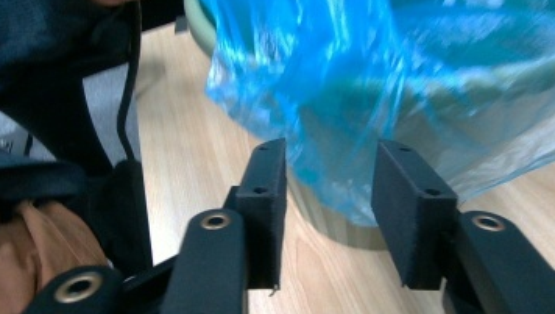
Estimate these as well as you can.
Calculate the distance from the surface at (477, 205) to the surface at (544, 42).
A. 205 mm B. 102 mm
A
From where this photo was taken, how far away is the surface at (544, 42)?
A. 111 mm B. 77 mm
A
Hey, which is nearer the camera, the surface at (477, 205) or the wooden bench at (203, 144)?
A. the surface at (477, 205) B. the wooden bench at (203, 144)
A
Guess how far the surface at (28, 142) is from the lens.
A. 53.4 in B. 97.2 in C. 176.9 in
A
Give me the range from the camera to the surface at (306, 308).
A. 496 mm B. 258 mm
B
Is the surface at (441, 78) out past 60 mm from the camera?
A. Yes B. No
A
